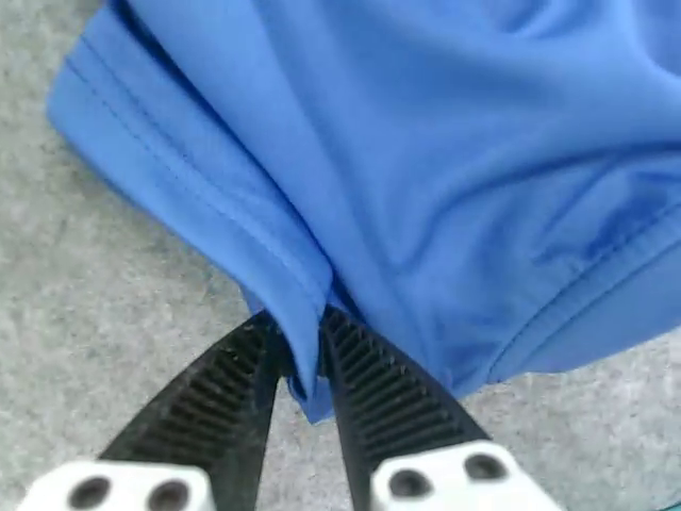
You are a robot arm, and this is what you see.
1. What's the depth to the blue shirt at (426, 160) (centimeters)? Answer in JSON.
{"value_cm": 13.4}
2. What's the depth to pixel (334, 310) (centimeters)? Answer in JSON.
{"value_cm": 12.6}
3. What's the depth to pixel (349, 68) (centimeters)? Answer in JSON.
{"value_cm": 12.5}
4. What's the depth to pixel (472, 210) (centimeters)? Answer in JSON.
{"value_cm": 14.0}
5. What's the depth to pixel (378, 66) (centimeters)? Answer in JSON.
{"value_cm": 12.6}
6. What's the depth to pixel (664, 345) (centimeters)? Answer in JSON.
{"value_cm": 16.9}
